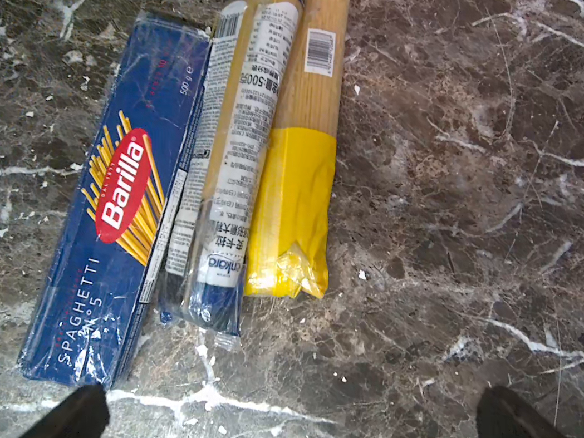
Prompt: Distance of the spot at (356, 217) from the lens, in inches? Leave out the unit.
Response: 13.0

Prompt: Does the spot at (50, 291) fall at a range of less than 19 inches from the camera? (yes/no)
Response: yes

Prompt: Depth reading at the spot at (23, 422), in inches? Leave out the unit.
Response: 11.5

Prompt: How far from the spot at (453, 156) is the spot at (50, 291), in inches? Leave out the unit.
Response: 13.6

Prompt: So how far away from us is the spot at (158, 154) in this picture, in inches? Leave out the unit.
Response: 11.3

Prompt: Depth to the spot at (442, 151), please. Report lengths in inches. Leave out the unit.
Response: 13.5

